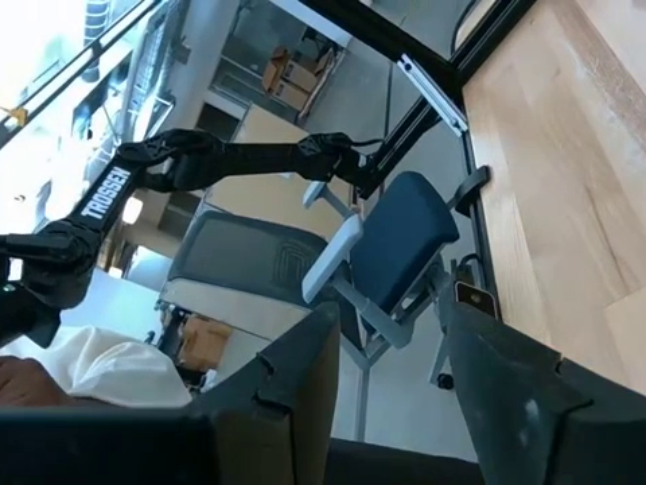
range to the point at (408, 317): 1307 millimeters
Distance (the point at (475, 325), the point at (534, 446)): 28 millimeters
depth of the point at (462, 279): 408 millimeters
